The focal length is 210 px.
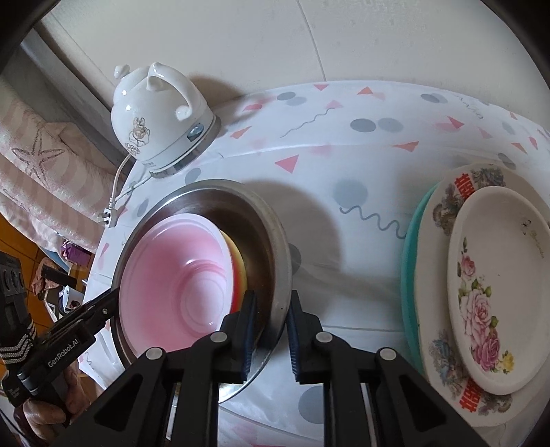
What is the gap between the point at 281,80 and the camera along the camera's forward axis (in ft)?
0.960

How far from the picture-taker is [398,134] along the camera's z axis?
18.2 centimetres

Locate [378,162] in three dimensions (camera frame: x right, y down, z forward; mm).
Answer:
(105, -75, 176)

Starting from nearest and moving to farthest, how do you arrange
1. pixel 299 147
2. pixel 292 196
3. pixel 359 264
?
1. pixel 359 264
2. pixel 292 196
3. pixel 299 147

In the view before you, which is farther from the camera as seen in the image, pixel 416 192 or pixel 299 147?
pixel 299 147

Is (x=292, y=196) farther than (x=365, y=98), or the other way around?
(x=365, y=98)

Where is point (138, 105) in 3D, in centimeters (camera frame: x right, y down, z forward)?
(-17.4, -17.7, 19.6)

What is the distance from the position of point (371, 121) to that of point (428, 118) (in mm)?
85

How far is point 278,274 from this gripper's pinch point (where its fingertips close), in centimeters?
2.5

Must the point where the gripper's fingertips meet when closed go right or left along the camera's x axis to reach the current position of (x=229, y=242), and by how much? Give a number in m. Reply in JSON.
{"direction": "left", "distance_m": 0.026}

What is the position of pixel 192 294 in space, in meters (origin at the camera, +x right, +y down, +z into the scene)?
(-0.067, 0.047, 0.169)

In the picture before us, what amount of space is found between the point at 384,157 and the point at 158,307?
0.250 m

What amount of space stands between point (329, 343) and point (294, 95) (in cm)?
33.7

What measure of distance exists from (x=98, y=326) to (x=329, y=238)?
207 millimetres

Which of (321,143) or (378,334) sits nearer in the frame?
(378,334)

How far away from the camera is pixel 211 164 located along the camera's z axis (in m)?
0.261

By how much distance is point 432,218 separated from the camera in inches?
4.19

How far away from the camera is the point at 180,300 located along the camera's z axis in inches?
6.60

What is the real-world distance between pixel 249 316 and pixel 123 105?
310 millimetres

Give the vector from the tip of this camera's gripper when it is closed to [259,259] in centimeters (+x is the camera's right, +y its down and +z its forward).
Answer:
(-0.8, -2.4, 0.5)

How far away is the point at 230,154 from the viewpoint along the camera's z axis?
25.5cm

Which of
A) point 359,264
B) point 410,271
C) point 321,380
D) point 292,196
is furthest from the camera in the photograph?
point 292,196

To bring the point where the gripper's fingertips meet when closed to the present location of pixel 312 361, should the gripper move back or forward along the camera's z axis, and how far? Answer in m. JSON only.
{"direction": "back", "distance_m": 0.061}

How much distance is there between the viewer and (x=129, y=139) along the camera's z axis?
0.749 feet

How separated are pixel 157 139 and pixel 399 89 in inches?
14.40

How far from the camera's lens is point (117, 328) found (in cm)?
13.6

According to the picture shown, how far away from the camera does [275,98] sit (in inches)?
11.38
